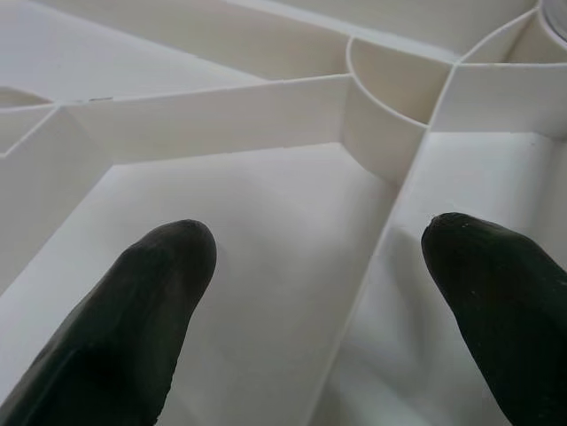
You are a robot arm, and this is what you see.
What's the distance to the spot at pixel (433, 233) from the camera position?
a. 50 mm
b. 513 mm
c. 236 mm
d. 109 mm
-> d
What's the distance to the spot at pixel (166, 182) from the camera position?
a. 136 mm
b. 81 mm
-> a
What's the distance to the spot at pixel (67, 173) from the camera position?
a. 130 mm
b. 60 mm
c. 13 mm
d. 28 mm
-> a
What's the distance to the spot at pixel (457, 318) from the camera position?
a. 52 mm
b. 169 mm
c. 94 mm
-> c
What's the distance to the spot at pixel (479, 264) from the camera position?
a. 114 mm
b. 80 mm
-> b
What's the distance to the spot at pixel (278, 95) from the camera position?
a. 83 mm
b. 127 mm
-> b
Estimate depth: the spot at pixel (122, 299).
a. 60 mm
b. 129 mm
c. 274 mm
-> a
